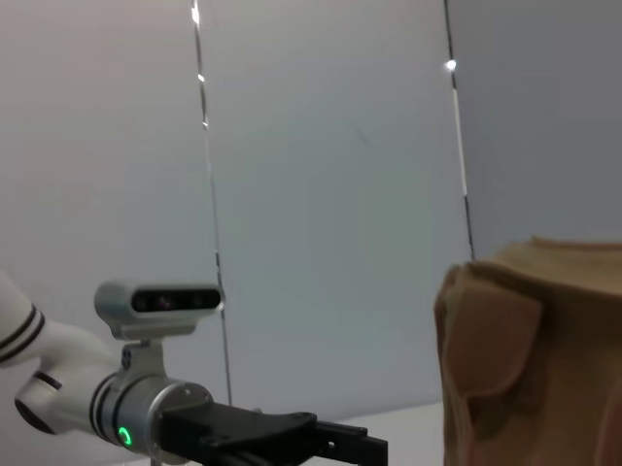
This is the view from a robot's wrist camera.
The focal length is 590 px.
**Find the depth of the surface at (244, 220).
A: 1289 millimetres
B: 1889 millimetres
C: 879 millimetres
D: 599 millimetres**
C

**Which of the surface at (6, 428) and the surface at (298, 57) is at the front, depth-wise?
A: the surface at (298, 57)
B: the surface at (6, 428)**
B

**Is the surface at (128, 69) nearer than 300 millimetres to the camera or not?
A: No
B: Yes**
A

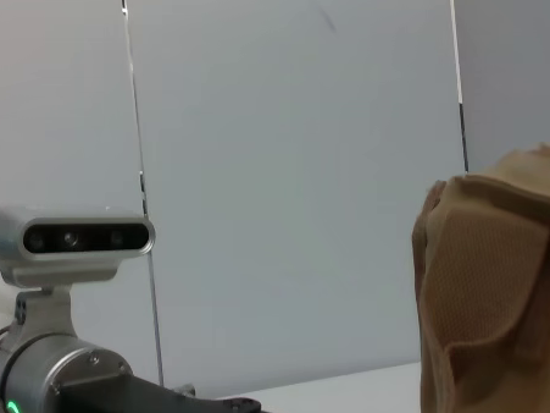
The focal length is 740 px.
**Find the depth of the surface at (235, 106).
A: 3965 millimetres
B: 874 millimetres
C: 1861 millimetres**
B

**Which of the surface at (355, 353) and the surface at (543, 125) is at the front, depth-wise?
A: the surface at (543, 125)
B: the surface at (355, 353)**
A

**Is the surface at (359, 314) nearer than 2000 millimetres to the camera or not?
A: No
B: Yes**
B

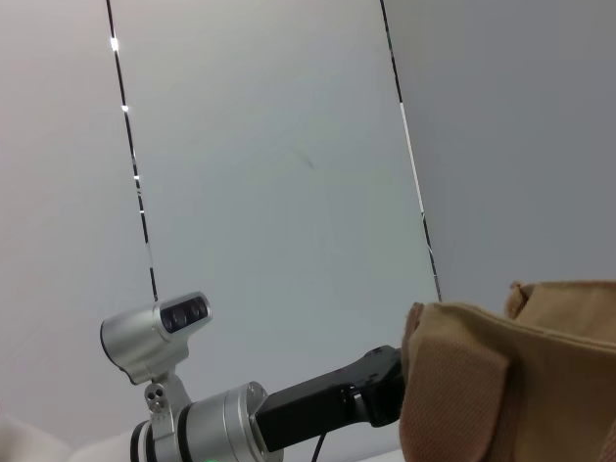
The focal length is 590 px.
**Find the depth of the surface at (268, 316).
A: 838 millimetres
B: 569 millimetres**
A

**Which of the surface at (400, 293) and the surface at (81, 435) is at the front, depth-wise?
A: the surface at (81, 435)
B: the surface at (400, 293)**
A

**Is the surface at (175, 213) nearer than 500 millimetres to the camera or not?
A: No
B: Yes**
A

